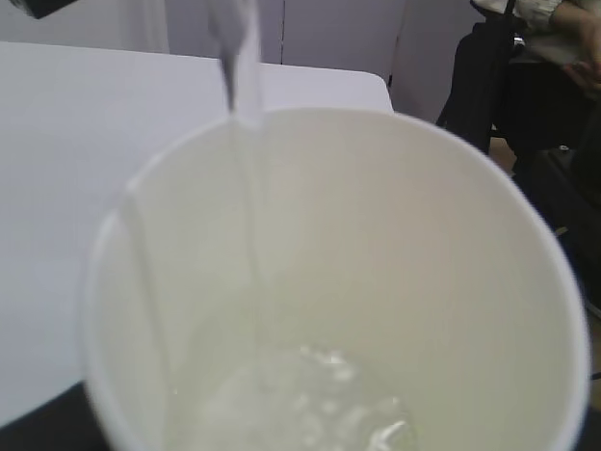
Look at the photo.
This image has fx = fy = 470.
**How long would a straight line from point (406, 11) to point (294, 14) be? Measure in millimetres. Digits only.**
415

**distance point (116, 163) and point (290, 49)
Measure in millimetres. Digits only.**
1476

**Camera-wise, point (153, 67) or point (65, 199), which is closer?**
point (65, 199)

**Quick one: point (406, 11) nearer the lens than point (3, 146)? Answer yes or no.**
no

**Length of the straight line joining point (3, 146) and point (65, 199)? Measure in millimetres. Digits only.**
106

